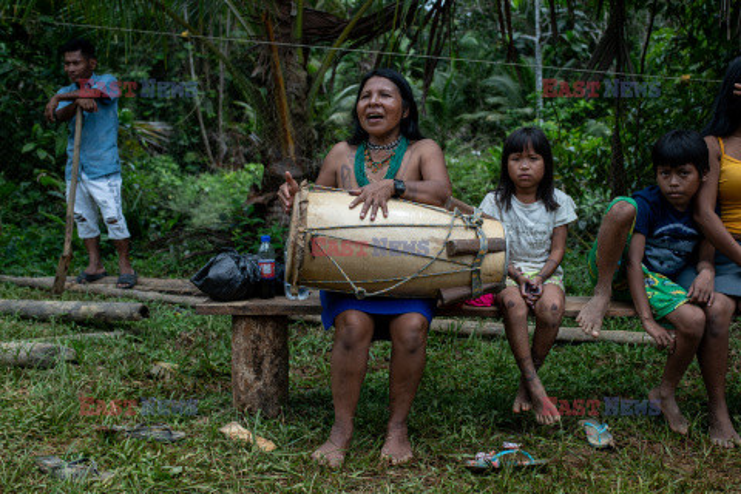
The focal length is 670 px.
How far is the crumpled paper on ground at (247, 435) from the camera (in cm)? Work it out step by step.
Endpoints: (224, 425), (272, 451)
True size ≈ 22.4 cm
Apparent size = √((272 − 224)² + (451 − 425)²) = 55 px
Depth = focal length × true size / apparent size = 670 × 22.4 / 55 = 272.9 cm
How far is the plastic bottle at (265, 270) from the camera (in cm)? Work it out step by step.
Endpoints: (266, 234), (266, 298)
True size ≈ 29.0 cm
Apparent size = 298 − 234 = 64 px
Depth = focal length × true size / apparent size = 670 × 29.0 / 64 = 303.6 cm
